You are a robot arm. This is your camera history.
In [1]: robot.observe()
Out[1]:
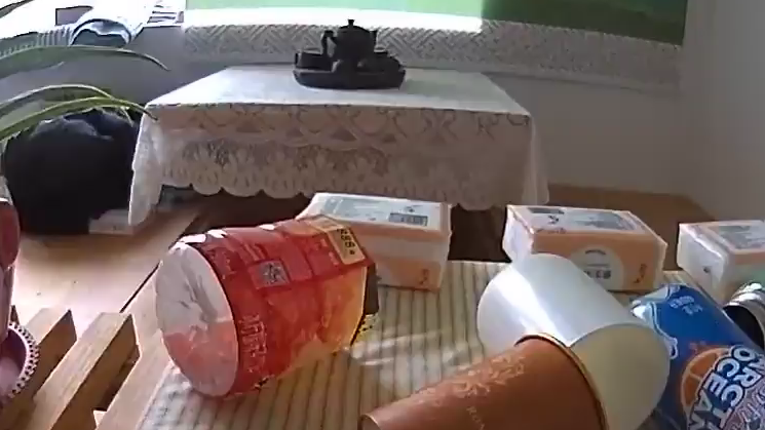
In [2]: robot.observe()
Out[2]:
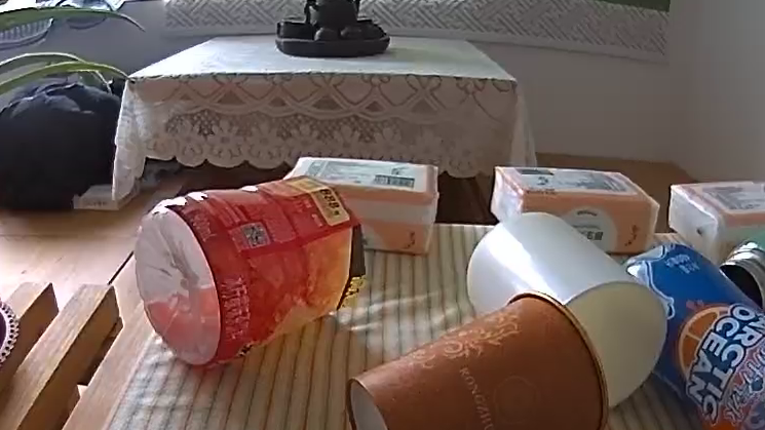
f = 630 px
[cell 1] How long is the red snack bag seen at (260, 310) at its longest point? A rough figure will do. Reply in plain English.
Best guess, 5 in.
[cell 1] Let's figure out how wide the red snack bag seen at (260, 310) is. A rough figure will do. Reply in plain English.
Probably around 3 in.
